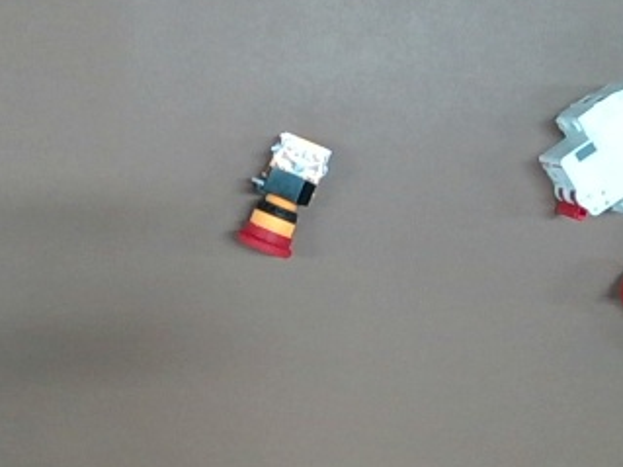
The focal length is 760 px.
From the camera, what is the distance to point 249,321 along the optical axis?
52.1 centimetres

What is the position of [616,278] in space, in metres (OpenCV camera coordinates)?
(0.211, 0.032, 0.547)

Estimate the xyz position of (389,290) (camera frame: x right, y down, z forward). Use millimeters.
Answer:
(53, 39, 530)

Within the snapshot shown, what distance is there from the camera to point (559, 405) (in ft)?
1.83

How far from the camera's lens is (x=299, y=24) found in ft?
1.62

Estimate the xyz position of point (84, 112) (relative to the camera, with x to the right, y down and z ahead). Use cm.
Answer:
(-14.9, -7.9, 48.6)

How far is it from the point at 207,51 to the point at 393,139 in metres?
0.14

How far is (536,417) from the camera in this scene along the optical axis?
55.8cm

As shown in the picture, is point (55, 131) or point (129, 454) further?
point (129, 454)

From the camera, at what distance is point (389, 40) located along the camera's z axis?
1.649ft

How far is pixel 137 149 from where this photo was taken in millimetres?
494

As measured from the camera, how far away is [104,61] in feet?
1.58

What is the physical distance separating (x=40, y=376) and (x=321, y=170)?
0.791 ft

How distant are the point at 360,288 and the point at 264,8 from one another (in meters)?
0.20

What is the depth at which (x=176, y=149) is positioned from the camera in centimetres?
49.7

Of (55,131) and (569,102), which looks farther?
(569,102)

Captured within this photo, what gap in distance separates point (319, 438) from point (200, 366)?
101mm

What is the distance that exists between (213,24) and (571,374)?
1.143ft

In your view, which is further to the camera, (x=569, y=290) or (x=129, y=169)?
(x=569, y=290)

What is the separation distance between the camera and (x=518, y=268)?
1.765ft

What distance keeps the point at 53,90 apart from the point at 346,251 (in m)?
0.22
